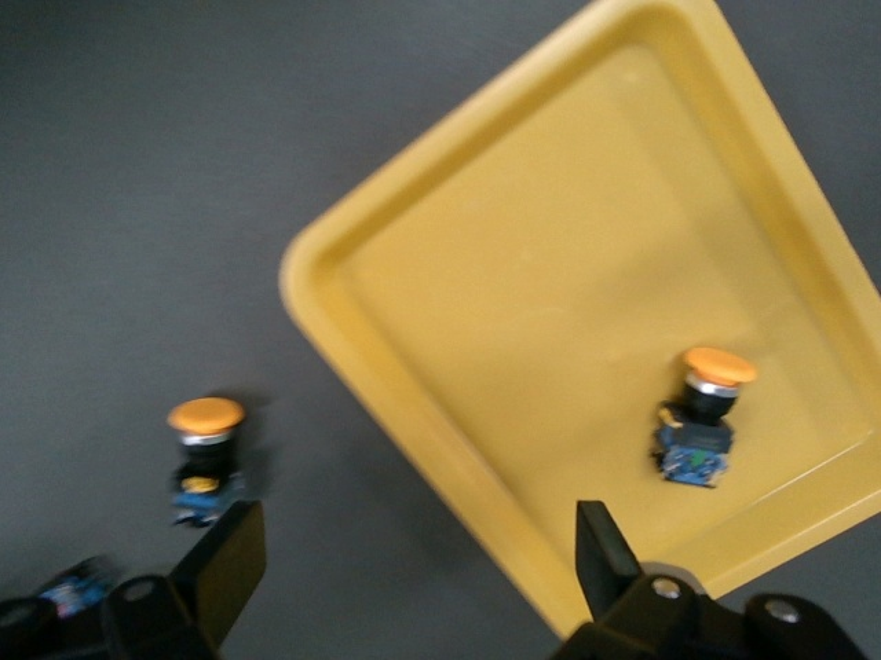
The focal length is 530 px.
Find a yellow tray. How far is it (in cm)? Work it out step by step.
Location: (415, 414)
Edge pixels: (437, 491), (819, 190)
Apparent size = √((819 − 437)² + (491 − 190)²) = 486 px
Actual size ≈ 26.5 cm
Depth = focal length × actual size / apparent size = 530 × 26.5 / 486 = 28.9 cm
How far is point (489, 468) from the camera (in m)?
0.35
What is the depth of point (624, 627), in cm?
9.0
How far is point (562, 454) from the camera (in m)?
0.35
